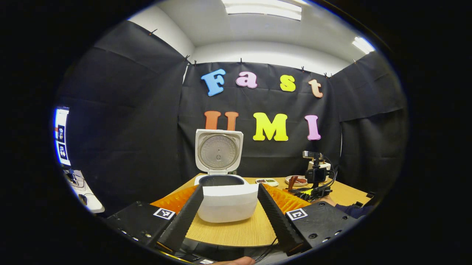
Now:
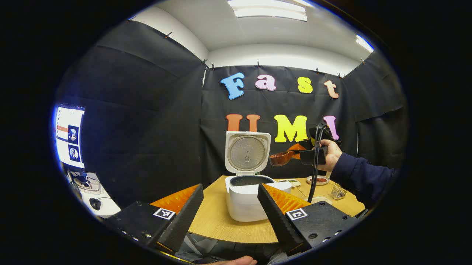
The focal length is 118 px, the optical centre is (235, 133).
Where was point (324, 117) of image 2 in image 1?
[306, 117]
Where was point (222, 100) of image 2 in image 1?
[201, 96]
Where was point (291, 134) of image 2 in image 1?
[270, 133]
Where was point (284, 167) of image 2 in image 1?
[261, 166]
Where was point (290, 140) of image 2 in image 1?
[269, 138]
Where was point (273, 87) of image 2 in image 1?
[254, 85]
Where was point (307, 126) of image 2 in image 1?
[287, 125]
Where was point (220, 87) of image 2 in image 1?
[200, 83]
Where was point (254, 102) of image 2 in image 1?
[233, 100]
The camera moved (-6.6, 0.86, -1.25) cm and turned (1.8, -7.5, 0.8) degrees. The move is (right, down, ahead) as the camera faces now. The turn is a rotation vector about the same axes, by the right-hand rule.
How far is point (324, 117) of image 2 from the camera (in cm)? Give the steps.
In image 1: (306, 117)
Lens distortion: too large to triangulate
Estimated depth ~ 90.5 cm
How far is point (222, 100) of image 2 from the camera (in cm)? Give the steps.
In image 1: (201, 96)
Lens distortion: too large to triangulate
Estimated depth ~ 114.9 cm
